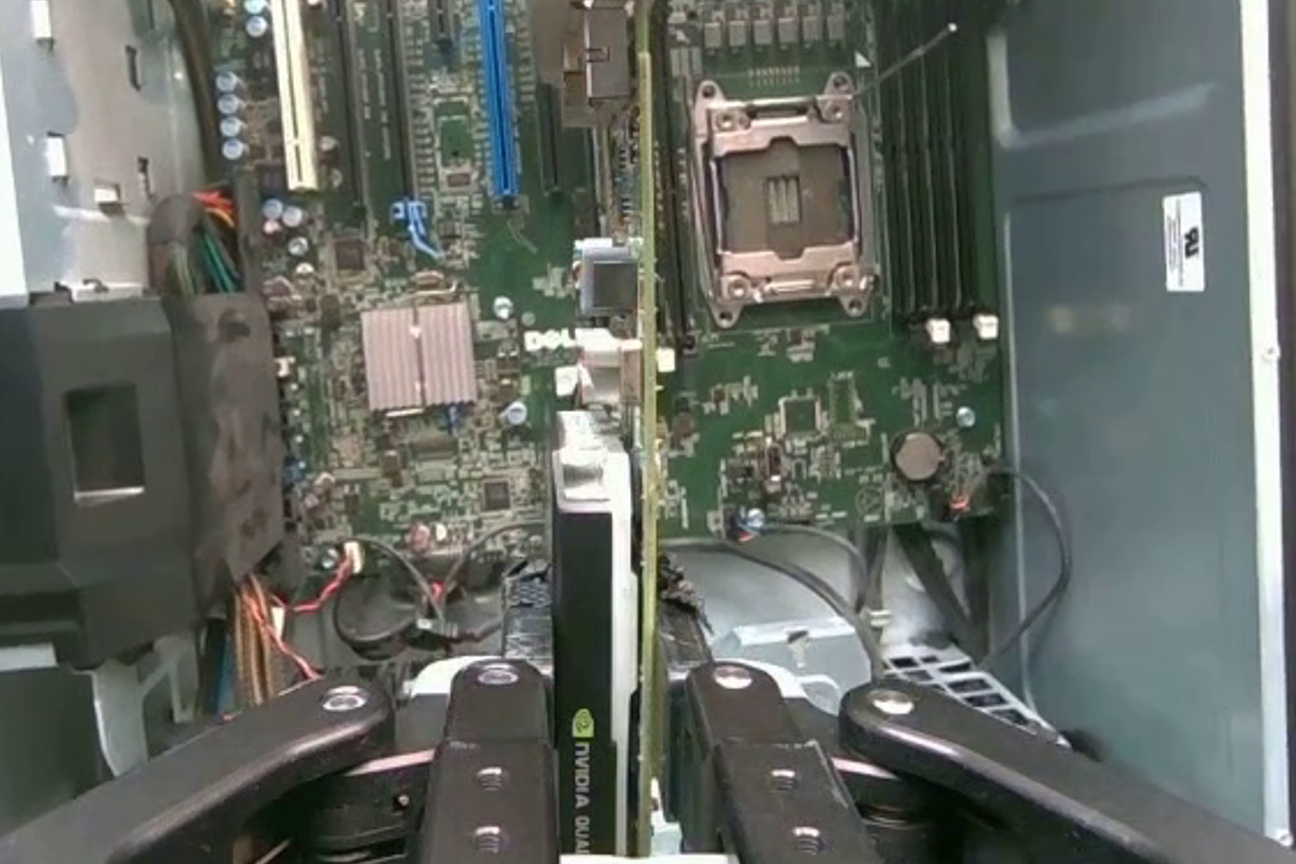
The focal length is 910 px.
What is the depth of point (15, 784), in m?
0.29
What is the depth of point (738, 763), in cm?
8.7
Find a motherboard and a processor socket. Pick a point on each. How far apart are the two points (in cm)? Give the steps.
Motherboard: pixel (442, 236), depth: about 37.8 cm
Processor socket: pixel (784, 225), depth: about 38.1 cm
Gap across the image: about 14.3 cm
Depth gap = 38.1 - 37.8 = 0.3 cm
Distance = sqrt(gap across the image^2 + depth gap^2) = sqrt(14.3^2 + 0.3^2) = 14.3 cm
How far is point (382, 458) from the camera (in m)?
0.38
